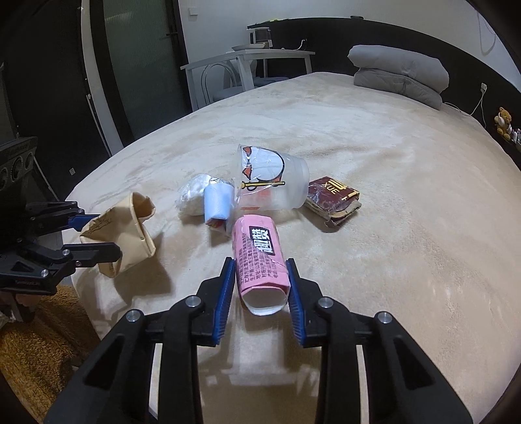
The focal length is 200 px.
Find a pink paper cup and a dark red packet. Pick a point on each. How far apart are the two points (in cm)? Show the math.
Pink paper cup: pixel (259, 254), depth ≈ 11.0 cm
Dark red packet: pixel (335, 199), depth ≈ 20.1 cm
Offset across the image ≈ 9.1 cm
Depth offset = 20.1 - 11.0 = 9.1 cm
Total distance = √(offset across the image² + depth offset²) = √(9.1² + 9.1²) = 12.9 cm
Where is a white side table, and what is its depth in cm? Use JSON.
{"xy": [244, 61], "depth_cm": 85.3}
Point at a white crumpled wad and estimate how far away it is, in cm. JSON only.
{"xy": [195, 192], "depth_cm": 19.9}
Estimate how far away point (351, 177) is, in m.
0.249
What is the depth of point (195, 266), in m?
0.190
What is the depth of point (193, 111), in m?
1.288
